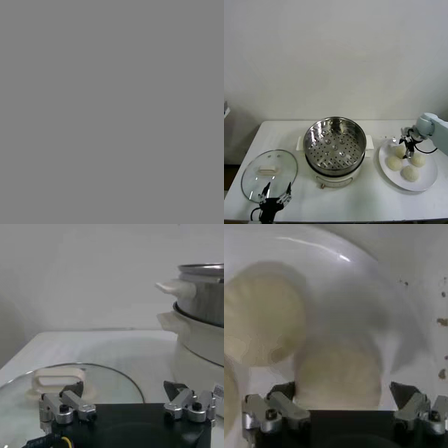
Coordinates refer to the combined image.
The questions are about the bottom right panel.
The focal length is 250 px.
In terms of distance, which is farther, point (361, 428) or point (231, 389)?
point (231, 389)

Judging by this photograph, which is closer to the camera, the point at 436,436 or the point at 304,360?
the point at 436,436

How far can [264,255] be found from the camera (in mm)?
214

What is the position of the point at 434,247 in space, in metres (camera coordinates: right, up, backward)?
(0.107, 0.096, -0.263)

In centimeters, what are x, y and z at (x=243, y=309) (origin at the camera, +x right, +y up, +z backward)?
(-8.0, 2.3, -21.1)

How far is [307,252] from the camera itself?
22.0cm

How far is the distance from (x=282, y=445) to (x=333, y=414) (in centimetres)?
3.9

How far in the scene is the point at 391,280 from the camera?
0.23m

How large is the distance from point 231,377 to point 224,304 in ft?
0.21

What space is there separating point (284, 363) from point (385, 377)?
101 millimetres

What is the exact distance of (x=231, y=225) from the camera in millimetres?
200

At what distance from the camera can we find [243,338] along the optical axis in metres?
0.21

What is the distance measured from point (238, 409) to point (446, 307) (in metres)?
0.23

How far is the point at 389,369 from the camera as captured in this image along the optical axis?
0.817 ft

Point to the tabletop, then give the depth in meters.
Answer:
(442, 324), 0.267 meters

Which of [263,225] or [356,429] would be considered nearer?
[356,429]

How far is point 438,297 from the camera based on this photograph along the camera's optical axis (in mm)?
266

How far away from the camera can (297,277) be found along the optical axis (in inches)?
8.86
